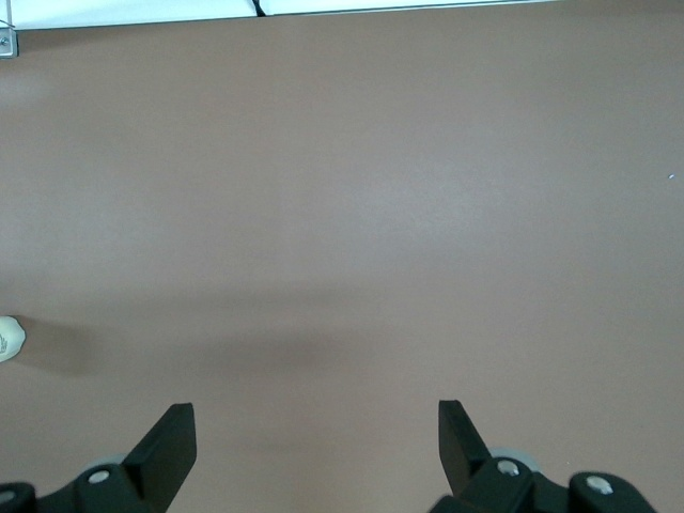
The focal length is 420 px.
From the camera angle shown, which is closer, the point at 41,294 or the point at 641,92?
the point at 641,92

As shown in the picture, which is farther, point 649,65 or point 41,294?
point 41,294

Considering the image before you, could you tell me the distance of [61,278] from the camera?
65.3cm

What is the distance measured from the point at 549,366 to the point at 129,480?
644mm

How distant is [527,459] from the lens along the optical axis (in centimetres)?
63.3

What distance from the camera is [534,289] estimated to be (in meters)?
0.62

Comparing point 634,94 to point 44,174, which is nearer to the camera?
point 634,94

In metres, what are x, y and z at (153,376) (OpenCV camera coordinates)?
(-0.304, 0.189, 0.654)

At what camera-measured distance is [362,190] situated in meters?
0.62

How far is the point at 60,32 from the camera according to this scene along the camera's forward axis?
634mm

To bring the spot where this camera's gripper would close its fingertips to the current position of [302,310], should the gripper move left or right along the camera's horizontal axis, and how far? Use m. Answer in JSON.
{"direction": "left", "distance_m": 0.053}

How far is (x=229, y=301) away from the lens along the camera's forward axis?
0.64m

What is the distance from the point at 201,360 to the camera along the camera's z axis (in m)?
0.65

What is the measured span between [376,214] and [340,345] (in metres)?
0.21

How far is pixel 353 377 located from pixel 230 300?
225mm

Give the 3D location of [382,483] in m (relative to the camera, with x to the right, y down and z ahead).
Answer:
(0.059, 0.355, 0.646)

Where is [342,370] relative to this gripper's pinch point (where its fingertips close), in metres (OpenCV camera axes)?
(0.008, 0.114, 0.476)

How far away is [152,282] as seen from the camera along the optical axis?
64.7cm

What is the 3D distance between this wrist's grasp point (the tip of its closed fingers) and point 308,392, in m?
0.51

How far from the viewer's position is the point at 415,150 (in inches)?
24.34

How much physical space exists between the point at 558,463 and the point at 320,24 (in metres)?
0.76

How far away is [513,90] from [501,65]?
1.58 inches

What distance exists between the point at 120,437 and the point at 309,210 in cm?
47.8

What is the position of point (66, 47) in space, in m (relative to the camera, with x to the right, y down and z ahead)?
(-0.430, -0.326, 0.634)

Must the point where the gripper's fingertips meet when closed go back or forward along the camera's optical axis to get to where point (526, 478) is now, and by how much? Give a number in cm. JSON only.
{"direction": "back", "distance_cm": 6.4}
